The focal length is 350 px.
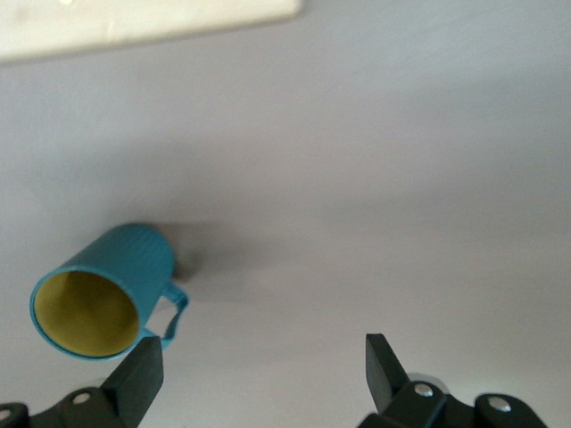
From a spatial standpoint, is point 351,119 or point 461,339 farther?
point 461,339

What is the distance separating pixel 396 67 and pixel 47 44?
28.6 centimetres

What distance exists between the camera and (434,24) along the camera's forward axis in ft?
0.921

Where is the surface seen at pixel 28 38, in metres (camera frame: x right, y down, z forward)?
(-0.208, -0.142, 0.275)

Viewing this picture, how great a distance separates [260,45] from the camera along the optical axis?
0.932 ft

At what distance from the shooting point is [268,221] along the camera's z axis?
336 millimetres

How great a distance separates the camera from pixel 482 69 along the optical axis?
0.292 metres

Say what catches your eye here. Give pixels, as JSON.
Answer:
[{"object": "cup", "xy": [98, 290]}]

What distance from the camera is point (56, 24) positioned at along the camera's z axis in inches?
10.58

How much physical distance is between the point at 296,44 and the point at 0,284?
1.233ft

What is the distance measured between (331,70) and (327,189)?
10.4 cm

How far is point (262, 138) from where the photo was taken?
310 mm

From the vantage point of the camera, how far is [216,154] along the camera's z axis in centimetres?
31.3

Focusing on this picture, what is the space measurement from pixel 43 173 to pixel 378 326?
36.7 centimetres

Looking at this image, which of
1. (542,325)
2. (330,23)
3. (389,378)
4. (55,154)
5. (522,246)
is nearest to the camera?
(389,378)

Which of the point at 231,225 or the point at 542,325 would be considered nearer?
the point at 231,225

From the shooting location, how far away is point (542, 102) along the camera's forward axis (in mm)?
301

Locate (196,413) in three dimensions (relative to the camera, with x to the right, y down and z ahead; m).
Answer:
(-0.109, 0.238, 0.411)
